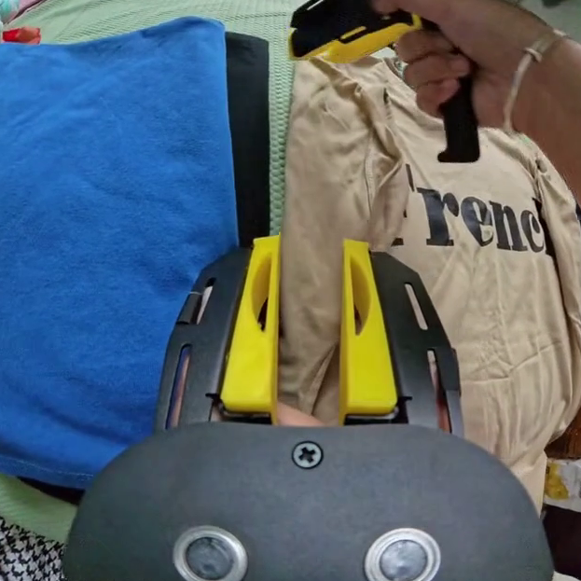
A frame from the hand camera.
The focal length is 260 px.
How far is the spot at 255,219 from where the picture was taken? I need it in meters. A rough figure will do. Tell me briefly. The spot at 255,219 is at a depth of 0.17 m.
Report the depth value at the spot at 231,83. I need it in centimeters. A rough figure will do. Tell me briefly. From where the picture was taken, the spot at 231,83 is about 18 cm away.
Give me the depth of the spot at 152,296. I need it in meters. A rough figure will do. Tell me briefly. The spot at 152,296 lies at roughly 0.12 m from the camera.
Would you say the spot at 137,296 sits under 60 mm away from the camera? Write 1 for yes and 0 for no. 0
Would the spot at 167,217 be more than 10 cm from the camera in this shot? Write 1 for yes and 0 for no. 1
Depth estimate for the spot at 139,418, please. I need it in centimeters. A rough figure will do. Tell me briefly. The z-distance from the camera to the spot at 139,418 is 11 cm.
